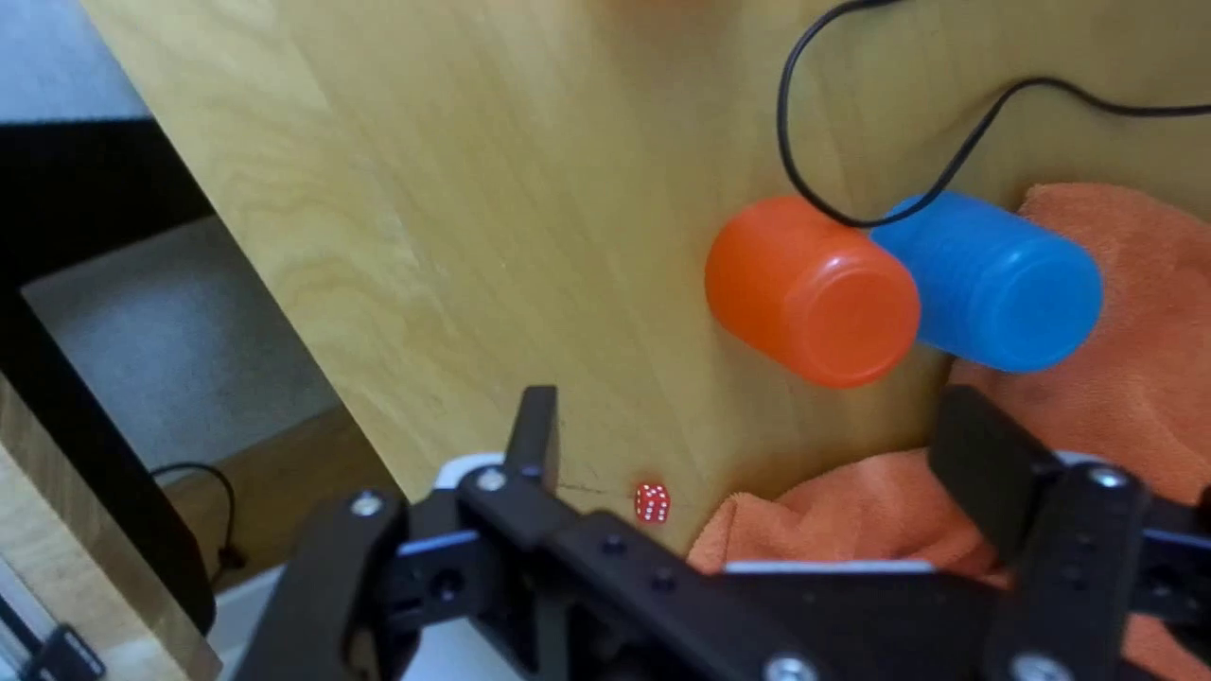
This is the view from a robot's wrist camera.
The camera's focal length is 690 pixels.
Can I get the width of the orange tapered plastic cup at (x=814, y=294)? 0.062 m.
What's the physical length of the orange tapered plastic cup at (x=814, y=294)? 0.102 m.
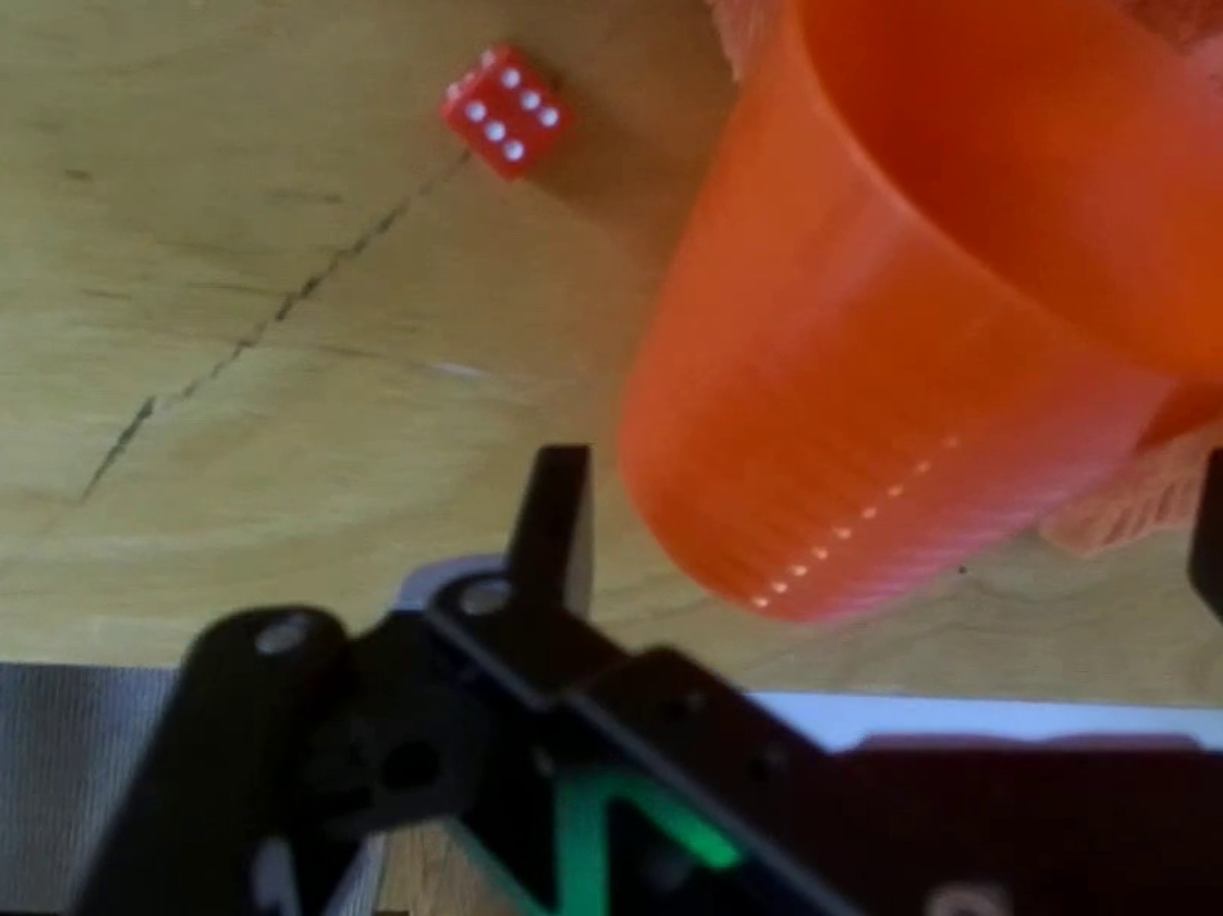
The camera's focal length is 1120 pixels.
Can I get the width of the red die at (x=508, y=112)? 0.017 m.
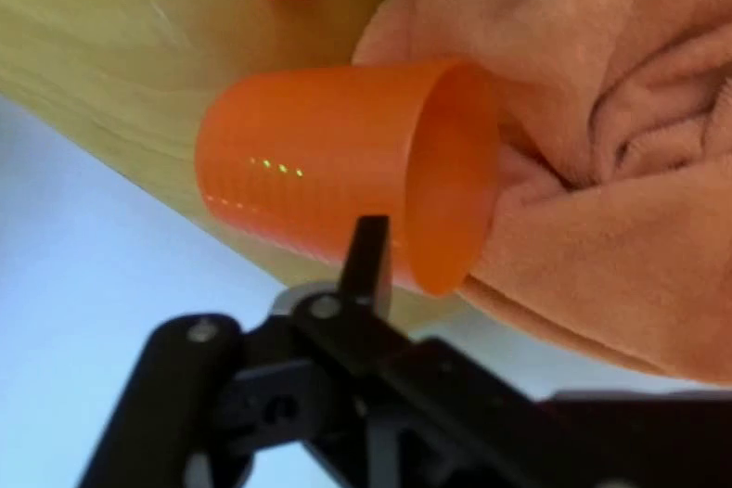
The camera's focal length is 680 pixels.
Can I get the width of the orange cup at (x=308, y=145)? 0.062 m.
